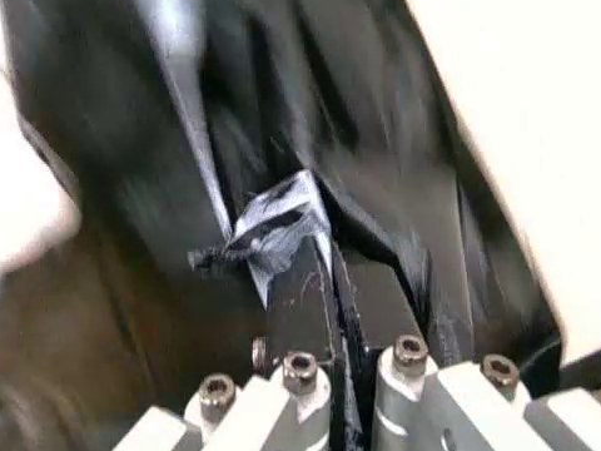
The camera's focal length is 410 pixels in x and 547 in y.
Does the spot at pixel (557,16) or the spot at pixel (572,322) sit farther from the camera? Use a full sentence.
Comparing the spot at pixel (557,16) with the spot at pixel (572,322), the object at greater depth is the spot at pixel (572,322).

Please report the distance between the lens and the spot at pixel (597,234). (Unit: cm) Use a full sentence.
From the lens, the spot at pixel (597,234) is about 43.8 cm away.

Determine whether the spot at pixel (590,311) is located at a distance greater than 32 cm from the camera. (yes/no)
Yes

How far is the spot at pixel (599,222) from where the picture was taken (cm)? Use a full sentence.
The spot at pixel (599,222) appears at a camera distance of 43.1 cm.

Now determine: the spot at pixel (537,167) or the spot at pixel (587,45), which is farther from the camera? Use a full sentence.
For the spot at pixel (537,167) versus the spot at pixel (587,45), the deeper object is the spot at pixel (537,167).

Calculate the distance from the spot at pixel (590,311) to the spot at pixel (537,167). (Unit: cm) Use a full sentence.
The estimated distance from the spot at pixel (537,167) to the spot at pixel (590,311) is 19.4 cm.

